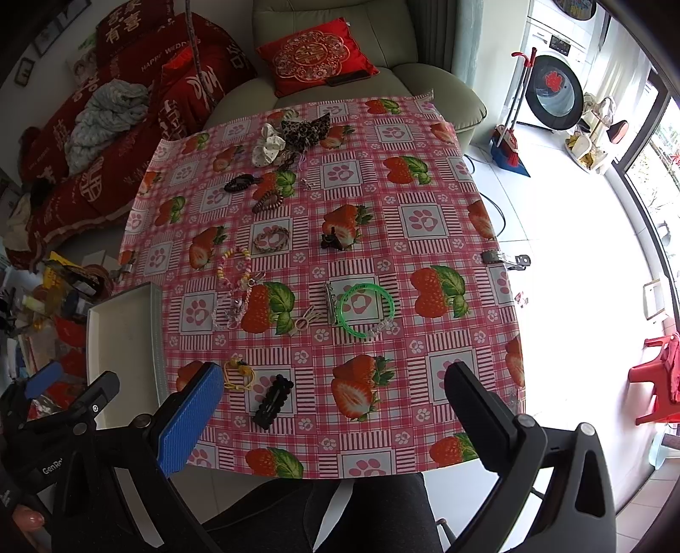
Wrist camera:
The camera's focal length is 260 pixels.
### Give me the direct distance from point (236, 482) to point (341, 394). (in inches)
32.5 in.

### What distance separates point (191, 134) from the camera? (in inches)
33.0 in.

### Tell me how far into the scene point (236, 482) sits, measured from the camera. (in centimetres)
75.1 cm.

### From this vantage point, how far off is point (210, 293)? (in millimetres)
396 mm.

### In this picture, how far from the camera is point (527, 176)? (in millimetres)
1061 mm.

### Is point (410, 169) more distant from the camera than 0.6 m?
No.

